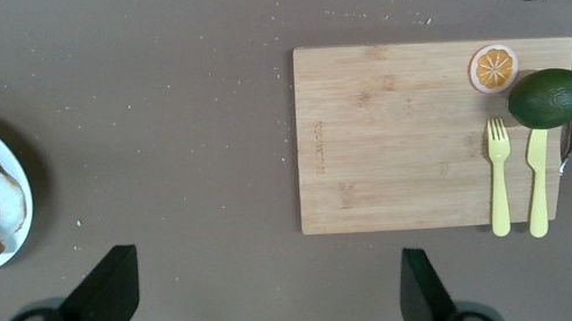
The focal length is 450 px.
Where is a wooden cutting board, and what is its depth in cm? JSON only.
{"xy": [391, 117], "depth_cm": 53.2}
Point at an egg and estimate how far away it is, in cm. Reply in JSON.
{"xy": [1, 198], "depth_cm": 52.2}
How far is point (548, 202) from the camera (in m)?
0.565
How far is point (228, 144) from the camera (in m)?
0.549
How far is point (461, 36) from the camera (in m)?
0.523
